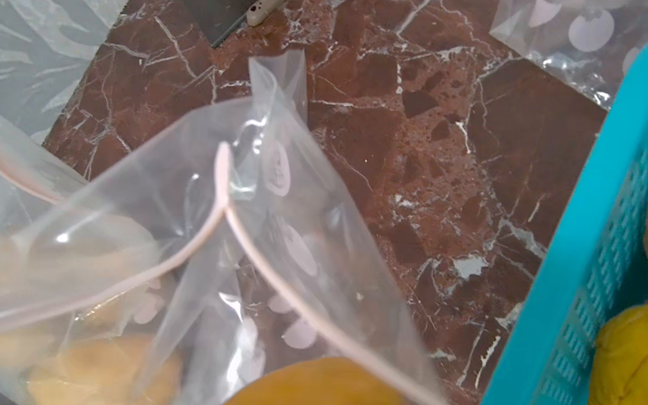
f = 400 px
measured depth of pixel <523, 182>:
25.2 centimeters
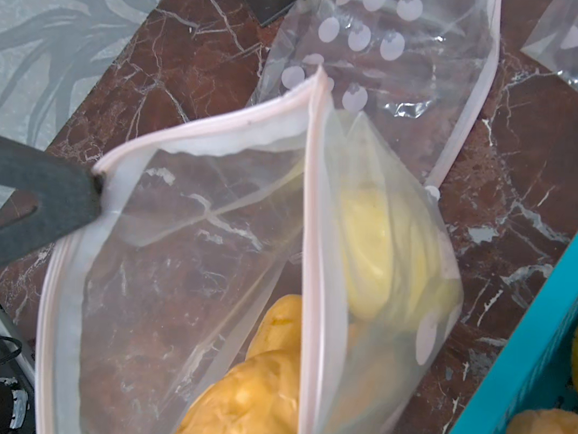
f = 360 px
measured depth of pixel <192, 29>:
52.6 centimeters
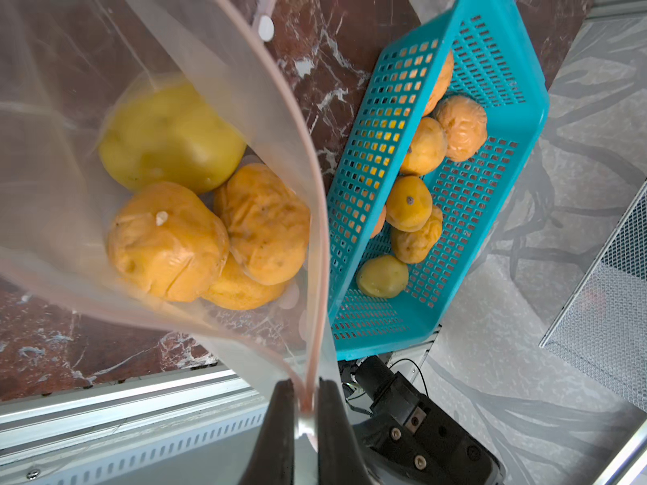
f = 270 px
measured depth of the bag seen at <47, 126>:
17.0 centimeters
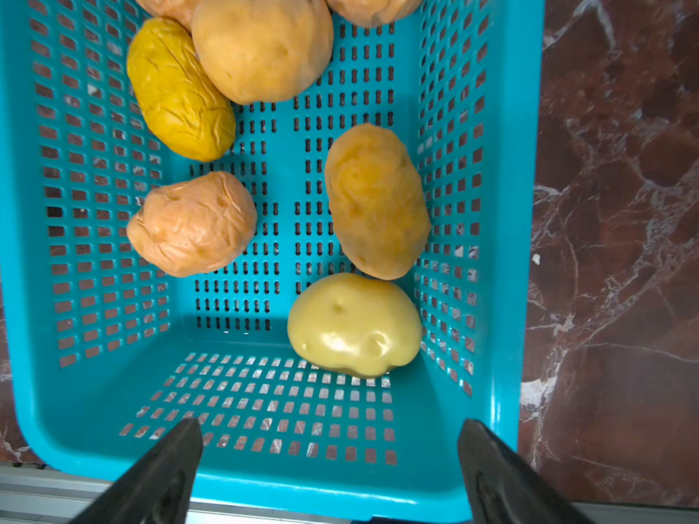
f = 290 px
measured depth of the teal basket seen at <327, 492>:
14.5 centimeters
